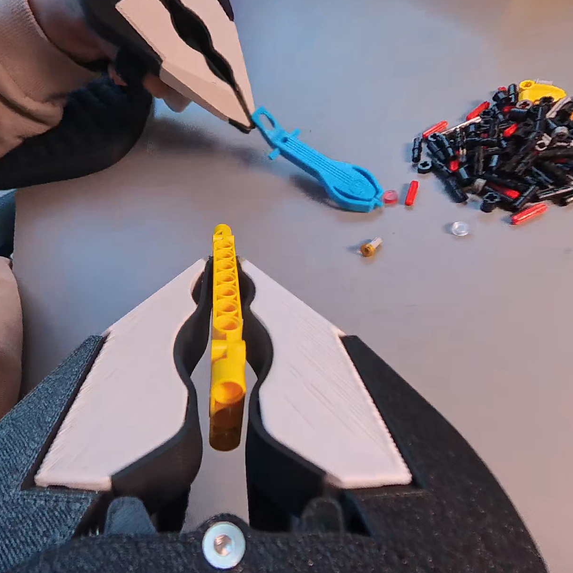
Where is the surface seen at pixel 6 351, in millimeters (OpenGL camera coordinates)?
(-176, -40, -213)

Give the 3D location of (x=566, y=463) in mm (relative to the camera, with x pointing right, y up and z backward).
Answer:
(107, -70, -166)

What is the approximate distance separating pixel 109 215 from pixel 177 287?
8.61 inches

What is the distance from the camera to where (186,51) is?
231mm

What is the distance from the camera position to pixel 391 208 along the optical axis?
241 mm

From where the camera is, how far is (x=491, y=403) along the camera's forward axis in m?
0.18

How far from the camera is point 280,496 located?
2.91 inches

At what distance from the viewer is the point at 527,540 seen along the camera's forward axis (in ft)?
0.20

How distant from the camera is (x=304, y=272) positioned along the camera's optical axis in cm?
23.1

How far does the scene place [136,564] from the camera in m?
0.05

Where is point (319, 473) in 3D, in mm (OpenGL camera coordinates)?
(5, -32, -65)

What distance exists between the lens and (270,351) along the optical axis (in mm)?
92

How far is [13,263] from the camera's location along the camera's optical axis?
0.29 m
